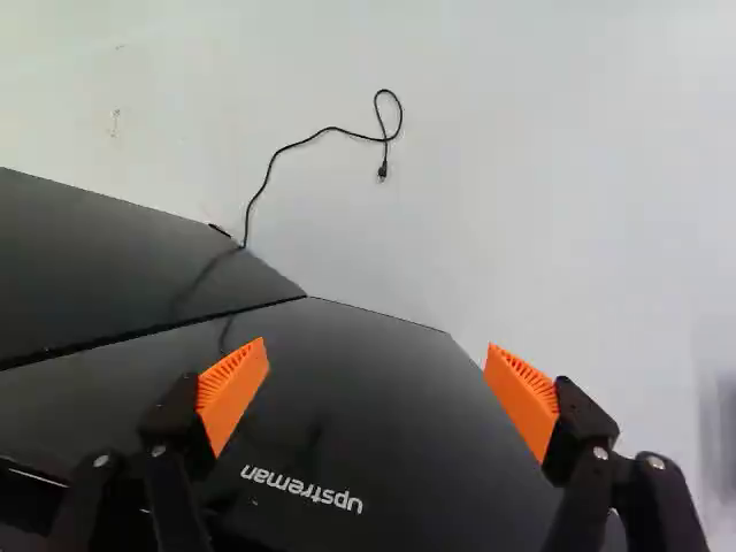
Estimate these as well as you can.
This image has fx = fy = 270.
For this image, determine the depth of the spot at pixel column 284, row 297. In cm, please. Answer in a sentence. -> Seen from the camera, the spot at pixel column 284, row 297 lies at a depth of 72.9 cm.
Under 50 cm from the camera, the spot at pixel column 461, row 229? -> no
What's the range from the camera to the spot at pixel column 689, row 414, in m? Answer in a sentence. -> From the viewpoint of this photo, the spot at pixel column 689, row 414 is 0.848 m away.
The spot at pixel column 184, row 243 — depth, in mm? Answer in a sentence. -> The spot at pixel column 184, row 243 lies at roughly 625 mm from the camera.
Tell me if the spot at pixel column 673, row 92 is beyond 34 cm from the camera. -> yes
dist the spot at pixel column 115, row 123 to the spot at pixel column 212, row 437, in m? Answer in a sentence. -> The real-world distance between the spot at pixel column 115, row 123 and the spot at pixel column 212, row 437 is approximately 1.364 m.
